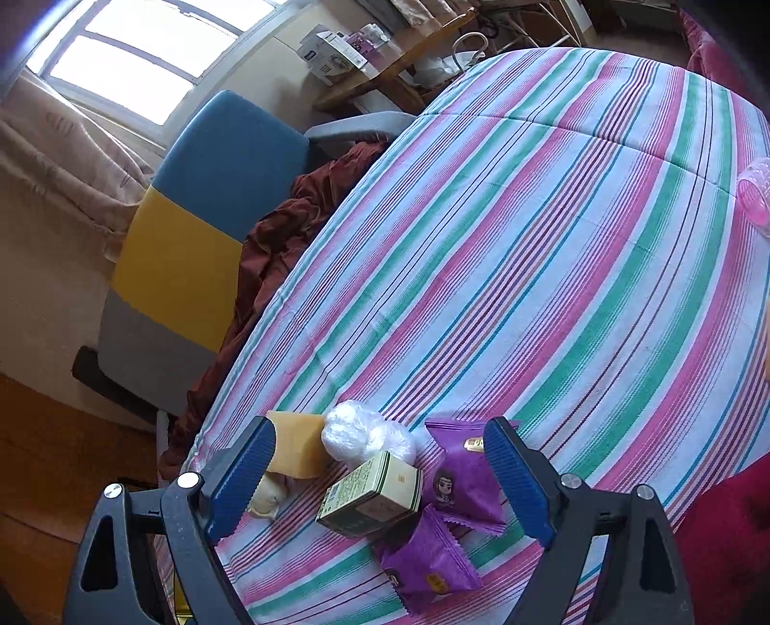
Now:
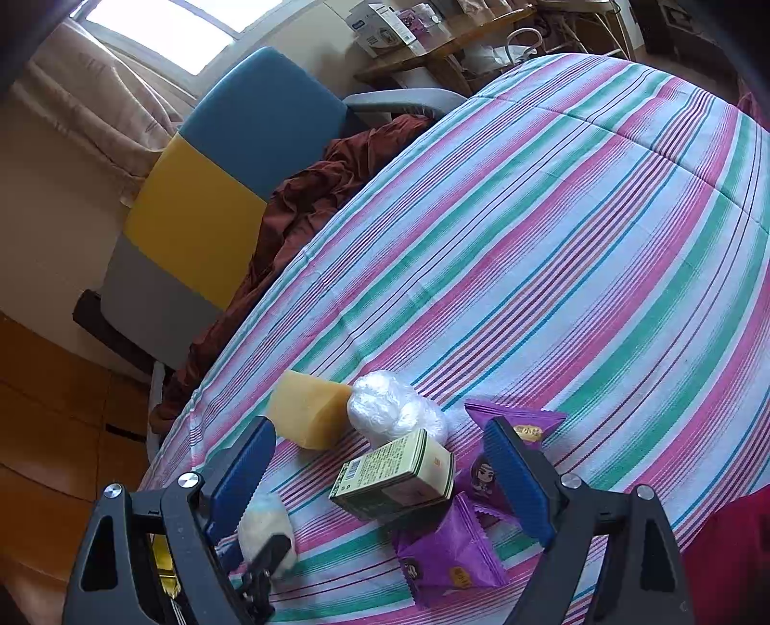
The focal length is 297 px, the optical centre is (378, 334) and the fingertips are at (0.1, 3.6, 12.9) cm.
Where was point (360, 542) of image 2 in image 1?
[354, 559]
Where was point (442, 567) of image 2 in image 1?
[420, 575]
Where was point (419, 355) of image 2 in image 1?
[386, 381]
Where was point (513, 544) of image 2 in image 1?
[489, 549]
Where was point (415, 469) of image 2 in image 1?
[377, 487]
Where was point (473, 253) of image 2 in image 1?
[425, 276]
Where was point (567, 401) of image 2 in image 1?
[524, 408]
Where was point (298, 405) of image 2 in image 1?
[285, 440]
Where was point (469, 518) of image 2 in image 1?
[440, 528]
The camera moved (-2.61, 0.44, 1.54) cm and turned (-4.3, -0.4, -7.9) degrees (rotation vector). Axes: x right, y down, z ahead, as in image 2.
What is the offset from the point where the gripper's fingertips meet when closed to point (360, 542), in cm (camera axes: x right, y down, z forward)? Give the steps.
In image 1: (354, 559)
Lens distortion: too large to triangulate
Depth by eye ≈ 17.5 cm
Right of the camera ≈ -1.3 cm
Down from the camera ≈ 15.0 cm
Offset = (right, down, depth) - fingertips = (-1.3, 15.0, 17.5) - (0.1, 3.6, 12.9) = (-1.4, 11.4, 4.6) cm
Between the fingers? no
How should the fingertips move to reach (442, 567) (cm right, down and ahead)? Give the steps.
In image 1: (420, 575)
Lens distortion: too large to triangulate
Depth by eye ≈ 11.0 cm
Right of the camera ≈ 3.2 cm
Down from the camera ≈ 11.4 cm
Offset = (right, down, depth) - fingertips = (3.2, 11.4, 11.0) - (0.1, 3.6, 12.9) = (3.1, 7.8, -1.9) cm
Between the fingers? no
